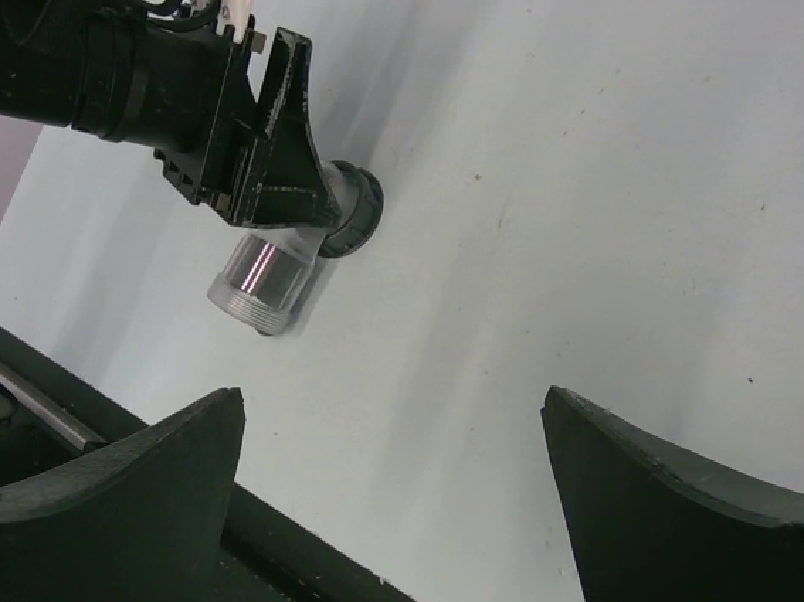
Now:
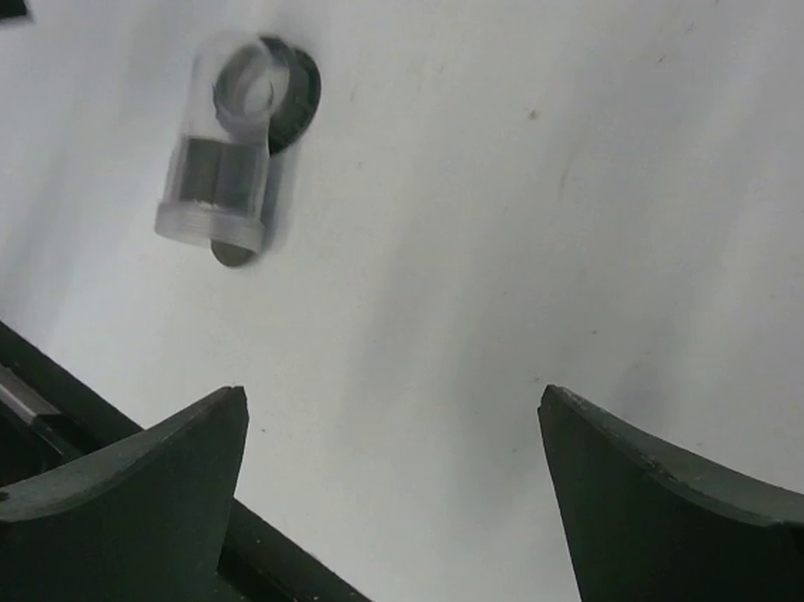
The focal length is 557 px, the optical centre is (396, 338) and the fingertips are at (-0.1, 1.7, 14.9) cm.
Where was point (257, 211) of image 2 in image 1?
[291, 303]
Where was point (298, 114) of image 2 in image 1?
[351, 240]
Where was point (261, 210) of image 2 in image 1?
[294, 302]
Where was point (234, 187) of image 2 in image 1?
[277, 280]
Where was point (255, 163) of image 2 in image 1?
[302, 266]
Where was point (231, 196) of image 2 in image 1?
[273, 285]
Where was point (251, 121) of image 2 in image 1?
[307, 236]
